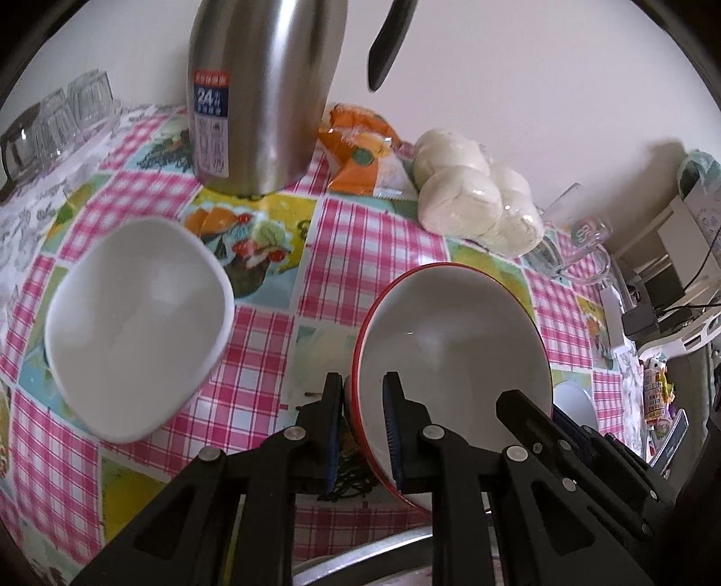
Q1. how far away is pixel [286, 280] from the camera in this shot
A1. 19.8 centimeters

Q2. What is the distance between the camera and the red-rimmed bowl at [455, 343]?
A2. 15.9 centimeters

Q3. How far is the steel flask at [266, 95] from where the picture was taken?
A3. 14.3 centimeters

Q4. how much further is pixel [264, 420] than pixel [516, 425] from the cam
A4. 3.9 centimeters

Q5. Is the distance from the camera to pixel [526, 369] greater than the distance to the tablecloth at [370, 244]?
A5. no

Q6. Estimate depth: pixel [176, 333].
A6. 15.6 centimeters

